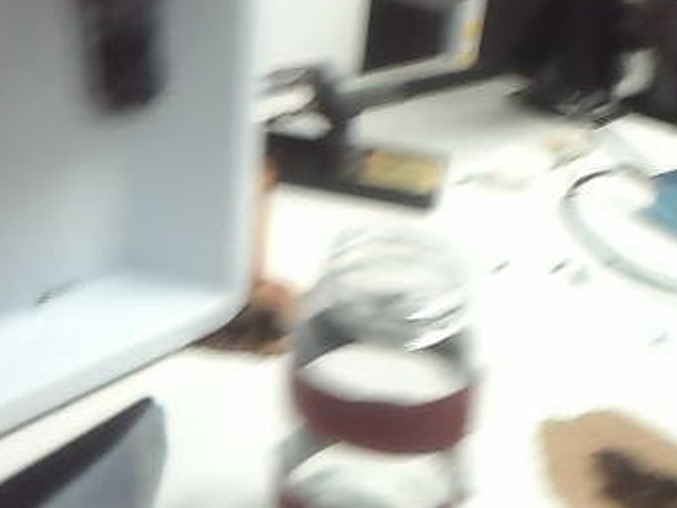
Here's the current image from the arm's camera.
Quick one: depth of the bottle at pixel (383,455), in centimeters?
Seen from the camera, the bottle at pixel (383,455) lies at a depth of 28.1 centimeters.
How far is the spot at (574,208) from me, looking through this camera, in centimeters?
From the lens, the spot at (574,208) is about 64.9 centimeters away.
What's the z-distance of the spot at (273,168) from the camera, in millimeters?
The camera is separated from the spot at (273,168) by 637 millimeters.
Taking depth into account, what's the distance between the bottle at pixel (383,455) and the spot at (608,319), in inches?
The direct distance between the bottle at pixel (383,455) and the spot at (608,319) works out to 11.2 inches.
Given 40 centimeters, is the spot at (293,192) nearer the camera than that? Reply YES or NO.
NO
